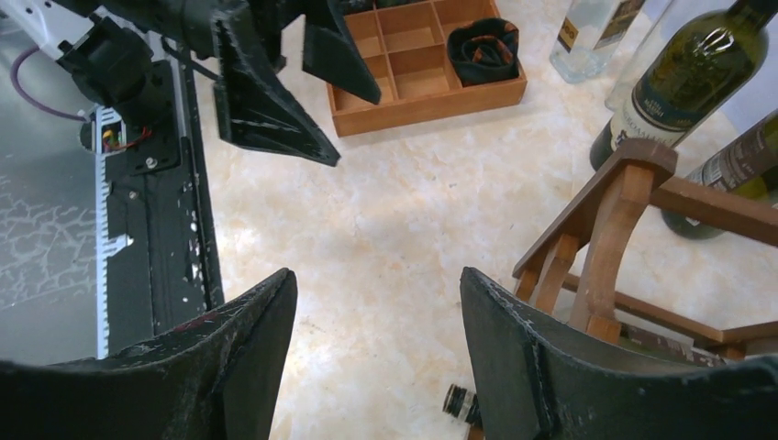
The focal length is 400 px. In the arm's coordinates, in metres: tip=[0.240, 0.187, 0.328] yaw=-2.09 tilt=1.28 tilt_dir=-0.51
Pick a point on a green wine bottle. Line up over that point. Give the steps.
Green wine bottle: pixel (708, 60)
Going straight down, the gripper lands at: (388, 355)
Offset right in the image ≈ 0.277 m
Offset up in the image ≈ 0.223 m
Image right, in the arm's axes = (cos(yaw), sin(yaw)) = (cos(-2.09), sin(-2.09)) = (-0.496, -0.868)
Image up, in the arm's axes = (-sin(yaw), cos(yaw)) = (0.868, -0.496)
Move = offset right · image right + offset up · image up = 0.277 · (-0.496, -0.868) + 0.223 · (0.868, -0.496) = (0.056, -0.351) m
Goal = tip + move = (0.240, 0.187) + (0.056, -0.351) = (0.296, -0.164) m
Distance to move = √(0.056² + (-0.351)²) = 0.355 m
Lined up before moving (within 0.02 m)? 0.355 ≥ 0.02, so no
